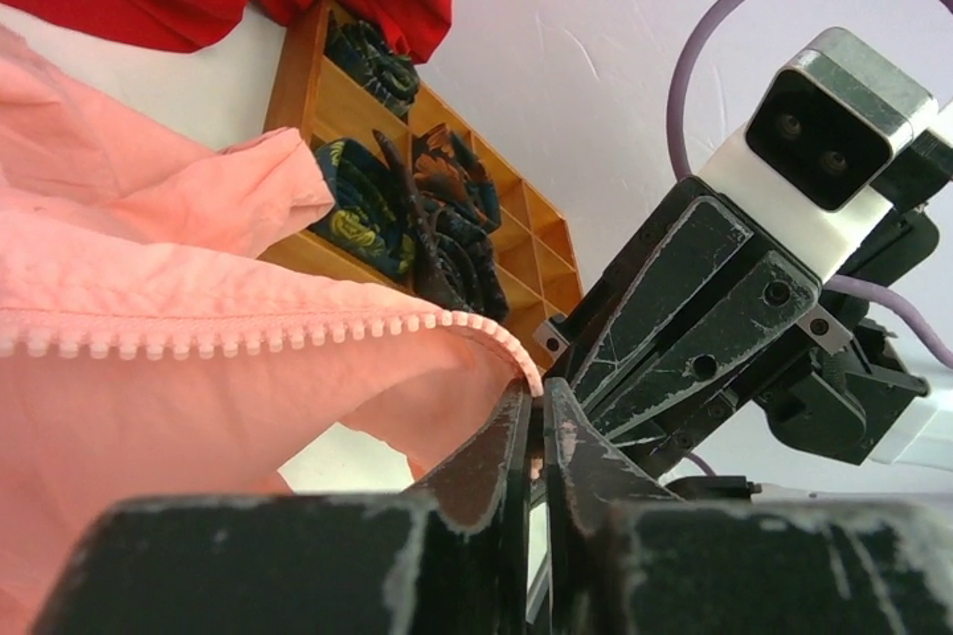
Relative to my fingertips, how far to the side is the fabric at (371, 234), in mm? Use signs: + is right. -93
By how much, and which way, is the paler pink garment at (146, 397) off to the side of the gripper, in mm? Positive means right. -84
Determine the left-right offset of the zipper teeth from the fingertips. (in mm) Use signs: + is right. -95
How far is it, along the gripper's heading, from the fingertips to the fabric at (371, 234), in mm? 155
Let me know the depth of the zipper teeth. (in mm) 101
